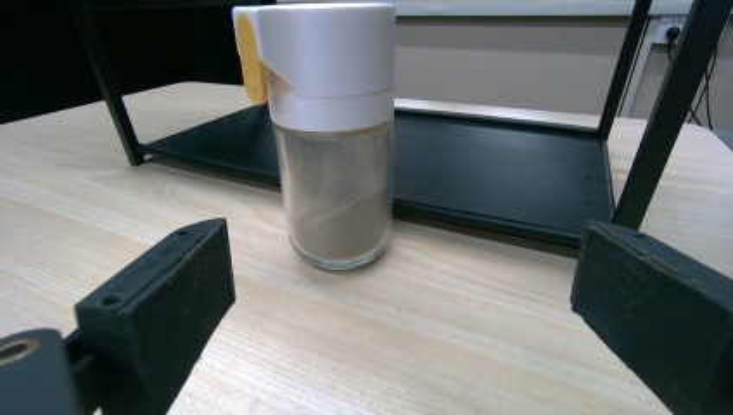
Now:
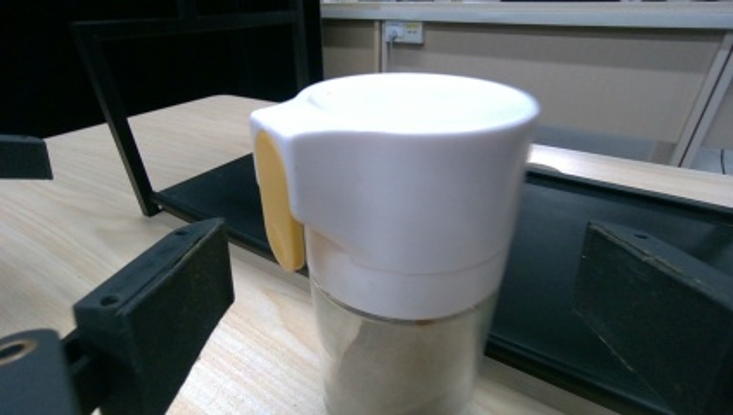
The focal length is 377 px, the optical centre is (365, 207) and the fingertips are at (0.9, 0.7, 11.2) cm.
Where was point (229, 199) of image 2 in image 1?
[205, 146]
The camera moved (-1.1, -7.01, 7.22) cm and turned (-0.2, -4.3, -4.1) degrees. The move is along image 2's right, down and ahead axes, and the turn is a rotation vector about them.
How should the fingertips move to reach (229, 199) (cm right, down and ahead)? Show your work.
Same point in image 1: (205, 146)
Lens distortion: small
Without the rotation = (205, 146) rotated by (0.2, 4.3, 4.1) degrees = (242, 136)
Disparity in y = 136 − 199 = -63 px
Pixels from centre = 136 − 207 = -71 px
Depth = (focal length × move down − pixels from centre × move ahead) ÷ disparity = (377 × (-7.01) − (-71) × 7.22) ÷ (-63) = (-2642.77 − (-512.62)) ÷ (-63) = -2130.15 ÷ (-63) = 33.8 cm
Right of the camera = (x − centre x) × depth ÷ focal length = (229 − 365) × 33.8 ÷ 377 = -12.2 cm
Down from the camera = (y − centre y) × depth ÷ focal length = (199 − 207) × 33.8 ÷ 377 = -0.7 cm
From the fingertips = (right, down, depth) − fingertips = (-12.2, -0.7, 33.8) − (0.9, 0.7, 11.2) = (-13.1, -1.4, 22.6) cm
Between the fingers? no
